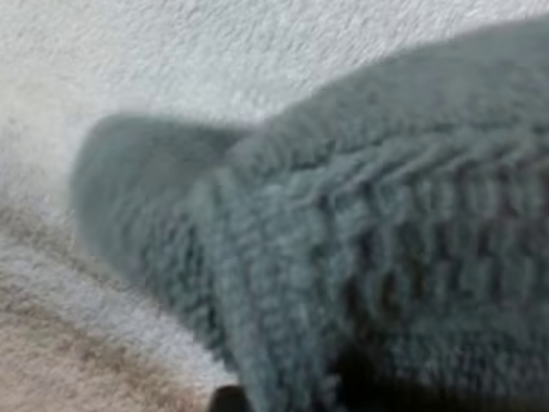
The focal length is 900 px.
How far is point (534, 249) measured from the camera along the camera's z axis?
0.117 m

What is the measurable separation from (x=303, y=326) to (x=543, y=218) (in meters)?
0.034

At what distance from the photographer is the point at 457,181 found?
115 mm

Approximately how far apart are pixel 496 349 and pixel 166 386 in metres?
0.259

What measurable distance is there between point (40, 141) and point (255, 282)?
33.3cm

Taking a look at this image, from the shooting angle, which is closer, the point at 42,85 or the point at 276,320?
the point at 276,320

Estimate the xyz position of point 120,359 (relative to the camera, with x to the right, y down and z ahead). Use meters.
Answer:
(-0.064, 0.065, 0.376)

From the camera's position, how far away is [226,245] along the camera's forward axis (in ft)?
0.376

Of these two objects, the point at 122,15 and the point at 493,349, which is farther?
the point at 122,15

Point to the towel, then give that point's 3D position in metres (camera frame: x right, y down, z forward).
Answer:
(478, 248), at (0.026, 0.005, 0.116)

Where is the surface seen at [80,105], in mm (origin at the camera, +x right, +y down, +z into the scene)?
(-89, -46, 416)

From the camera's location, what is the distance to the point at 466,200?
0.115m

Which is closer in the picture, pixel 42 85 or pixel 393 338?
pixel 393 338

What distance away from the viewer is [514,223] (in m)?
0.116

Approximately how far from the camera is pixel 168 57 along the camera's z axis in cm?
39.7

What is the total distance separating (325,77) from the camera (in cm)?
35.6

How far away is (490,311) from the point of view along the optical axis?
0.389 feet

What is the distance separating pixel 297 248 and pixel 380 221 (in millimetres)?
11
